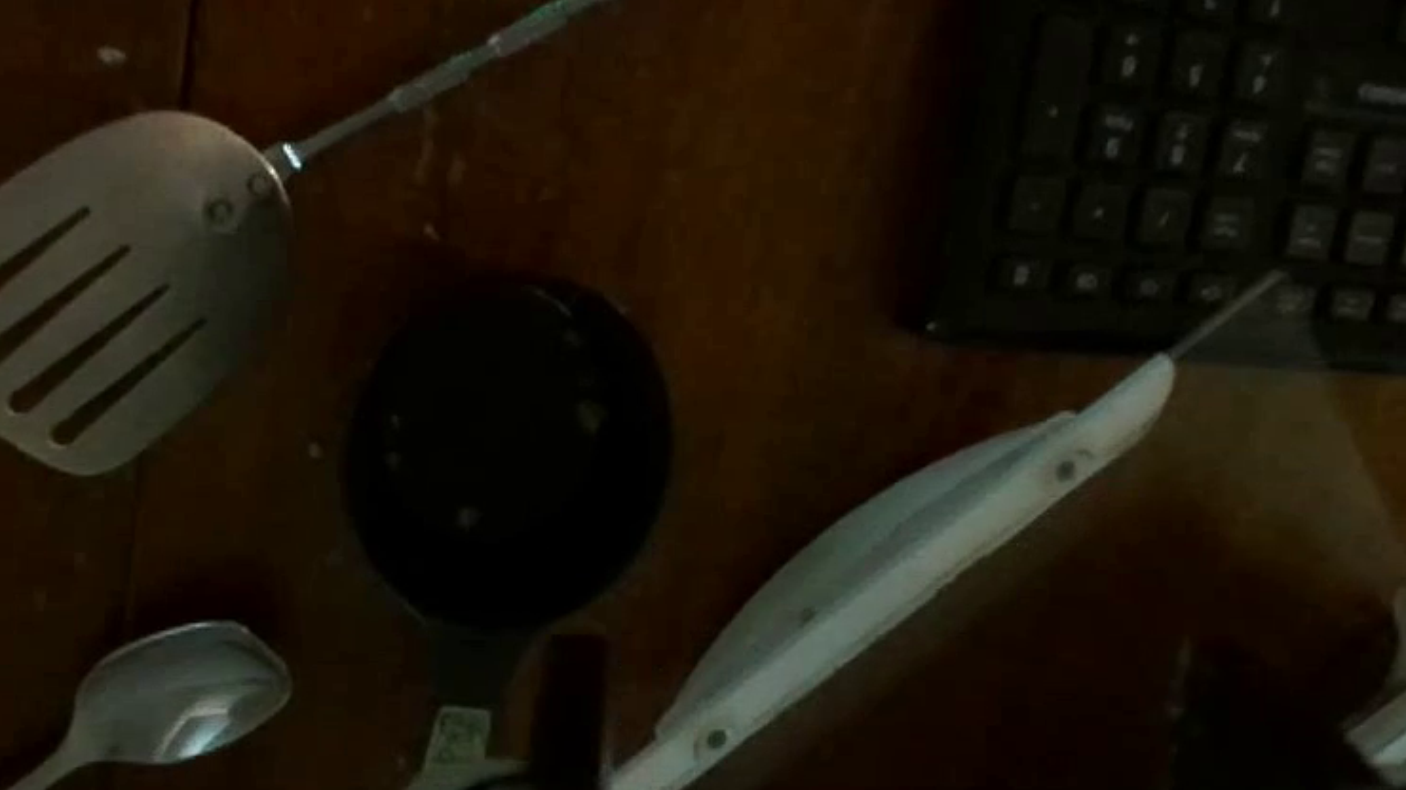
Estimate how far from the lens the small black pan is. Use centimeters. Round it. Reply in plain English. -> The small black pan appears at a camera distance of 37cm.
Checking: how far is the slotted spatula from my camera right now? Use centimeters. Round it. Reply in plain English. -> The slotted spatula is at a depth of 33cm.
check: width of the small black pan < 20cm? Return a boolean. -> true
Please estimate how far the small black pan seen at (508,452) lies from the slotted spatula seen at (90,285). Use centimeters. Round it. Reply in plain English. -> The distance separating the small black pan and the slotted spatula is roughly 11cm.
